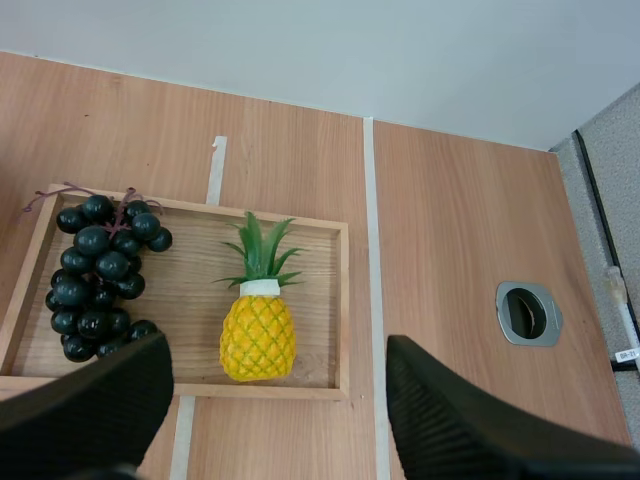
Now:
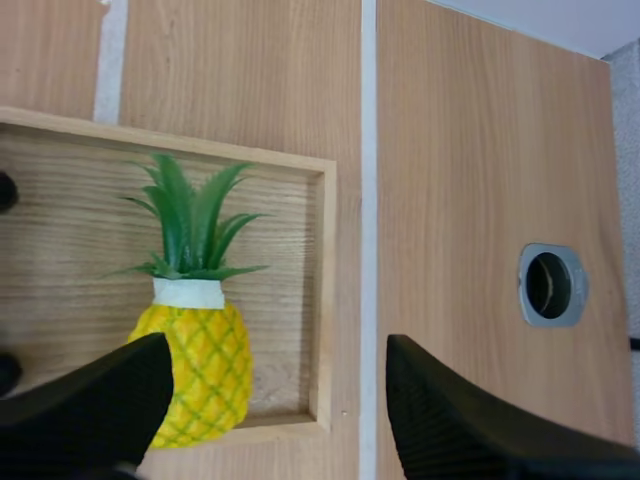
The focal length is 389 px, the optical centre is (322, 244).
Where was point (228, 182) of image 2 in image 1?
[282, 230]
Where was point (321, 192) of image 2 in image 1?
[339, 242]
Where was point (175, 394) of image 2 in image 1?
[252, 340]
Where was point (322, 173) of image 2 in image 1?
[339, 230]
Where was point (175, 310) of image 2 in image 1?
[252, 297]
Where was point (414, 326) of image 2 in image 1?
[413, 337]
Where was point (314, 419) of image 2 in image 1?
[338, 387]
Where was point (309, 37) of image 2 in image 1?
[330, 153]
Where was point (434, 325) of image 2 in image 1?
[428, 338]
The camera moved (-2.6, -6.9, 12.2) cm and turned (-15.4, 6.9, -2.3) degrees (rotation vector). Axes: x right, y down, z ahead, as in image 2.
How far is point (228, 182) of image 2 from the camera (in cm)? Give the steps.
In image 1: (282, 230)
Lens distortion: small
Without the rotation = (282, 230) rotated by (15.4, -6.9, 2.3) degrees = (233, 117)
Disparity in y = 117 - 182 = -65 px
Pixels from centre = 117 - 244 = -127 px
Depth = (focal length * move down - pixels from centre * move ahead) / disparity = (389 * (-6.9) - (-127) * 12.2) / (-65) = (-2684.1 - (-1549.4)) / (-65) = -1134.7 / (-65) = 17.5 cm
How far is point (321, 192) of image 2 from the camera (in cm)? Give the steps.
In image 1: (339, 242)
Lens distortion: small
Without the rotation = (339, 242) rotated by (15.4, -6.9, 2.3) degrees = (294, 134)
Disparity in y = 134 - 192 = -58 px
Pixels from centre = 134 - 244 = -110 px
Depth = (focal length * move down - pixels from centre * move ahead) / disparity = (389 * (-6.9) - (-110) * 12.2) / (-58) = (-2684.1 - (-1342)) / (-58) = -1342.1 / (-58) = 23.1 cm
